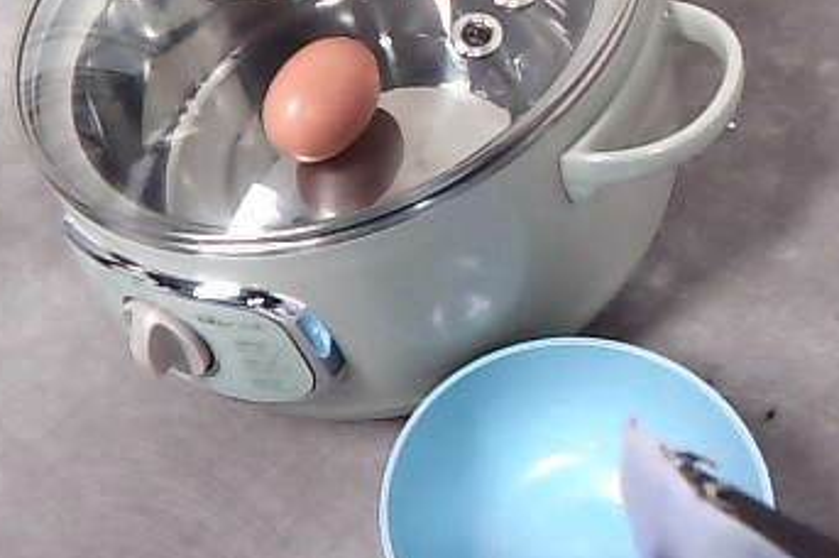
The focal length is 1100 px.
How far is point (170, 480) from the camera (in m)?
0.469
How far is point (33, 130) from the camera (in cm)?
42.3
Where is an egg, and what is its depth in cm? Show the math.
Location: (321, 101)
Edges: (320, 40), (320, 160)
Apparent span = 160 − 40 = 120 px
Actual span ≈ 5.0 cm
Depth = focal length × actual span / apparent span = 1100 × 5.0 / 120 = 45.8 cm
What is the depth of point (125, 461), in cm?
48.2
